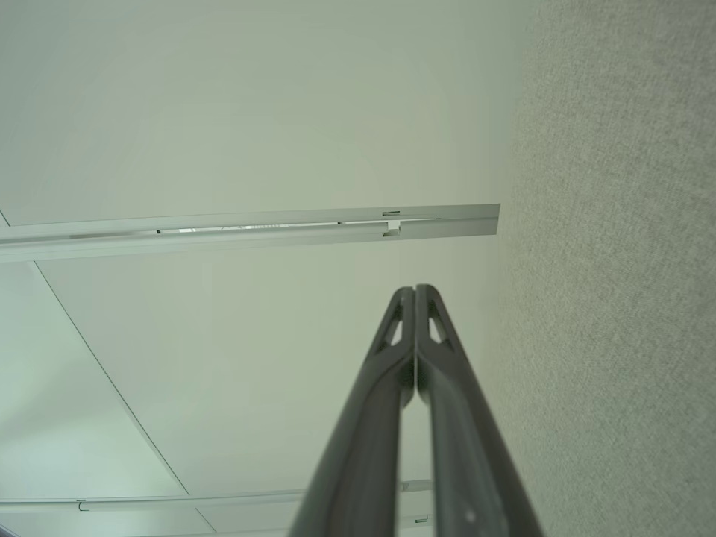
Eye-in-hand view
> Can you tell if the metal rail near <224, 227> is more than 100 cm away from the camera? Write 1 for yes and 0 for no.
0
> Can you tell if pixel <125, 127> is more than 50 cm away from the camera? Write 1 for yes and 0 for no.
1
> Can you tell if pixel <197, 109> is more than 50 cm away from the camera? Write 1 for yes and 0 for no.
1
> Can you tell if pixel <544, 287> is more than 50 cm away from the camera? Write 1 for yes and 0 for no.
0
> Can you tell if pixel <357, 77> is more than 30 cm away from the camera? Write 1 for yes and 0 for no.
1
> Can you tell if pixel <335, 368> is more than 70 cm away from the camera? Write 1 for yes and 0 for no.
1
> Depth to pixel <113, 248>, please. Measure in centimetres. Leave out the unit.
80.8
> Estimate the camera's range to pixel <620, 41>. Measure in centimetres. Leave out the unit.
16.9
